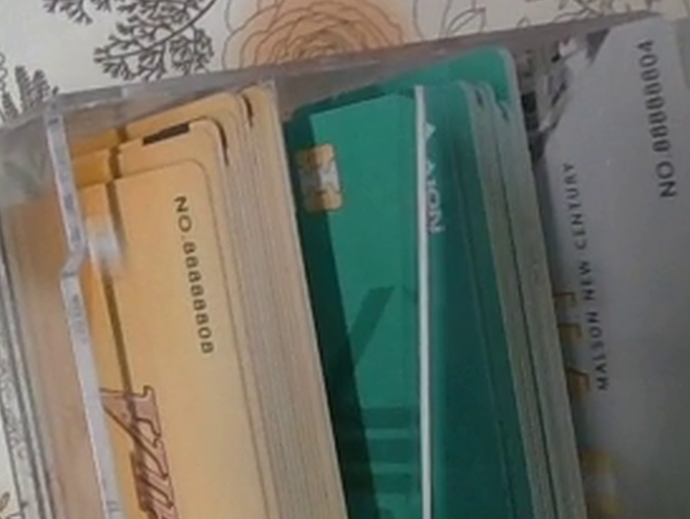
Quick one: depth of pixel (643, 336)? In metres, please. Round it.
It's about 0.16 metres away.
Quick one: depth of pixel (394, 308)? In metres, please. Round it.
It's about 0.16 metres away.
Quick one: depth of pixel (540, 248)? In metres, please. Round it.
It's about 0.15 metres away.
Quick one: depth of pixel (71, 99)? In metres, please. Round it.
It's about 0.20 metres away.
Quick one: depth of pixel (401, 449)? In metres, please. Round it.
It's about 0.16 metres away.
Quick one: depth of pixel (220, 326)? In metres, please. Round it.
It's about 0.15 metres away.
